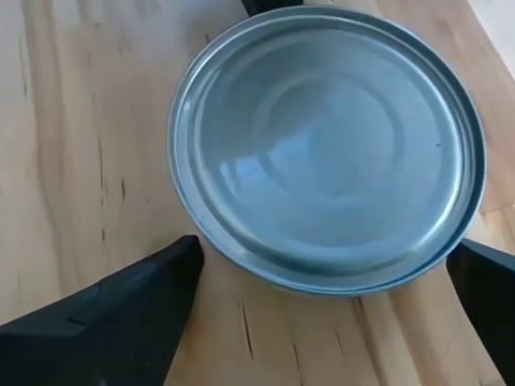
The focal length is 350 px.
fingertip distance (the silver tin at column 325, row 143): 3.6cm
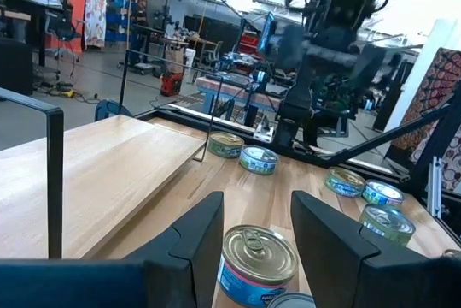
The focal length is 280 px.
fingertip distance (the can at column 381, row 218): 44.4cm
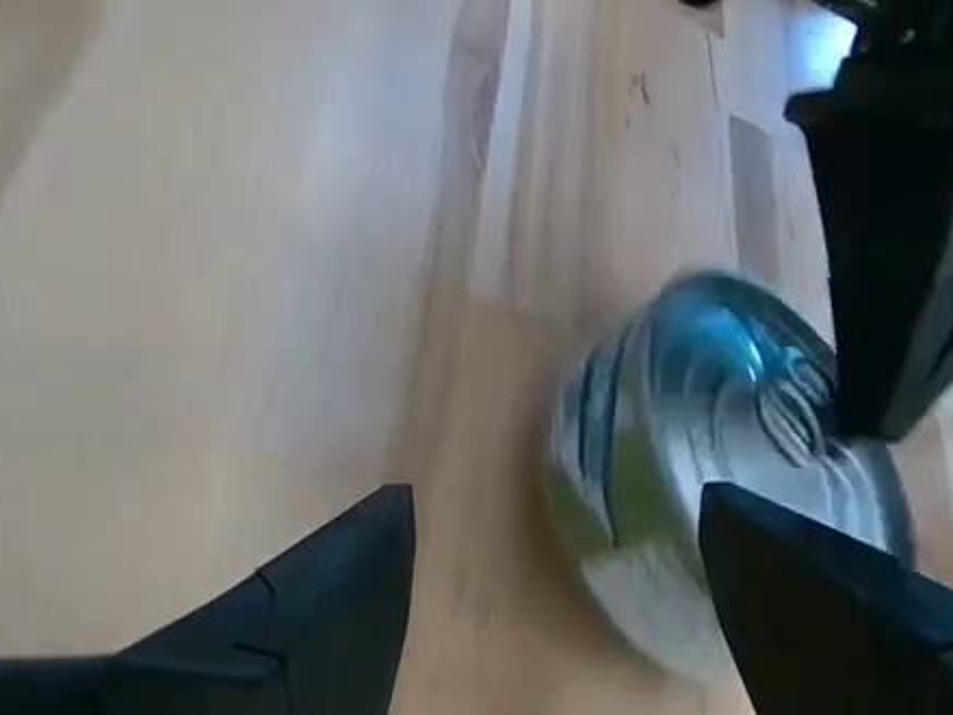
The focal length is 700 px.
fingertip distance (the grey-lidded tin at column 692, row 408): 4.6cm
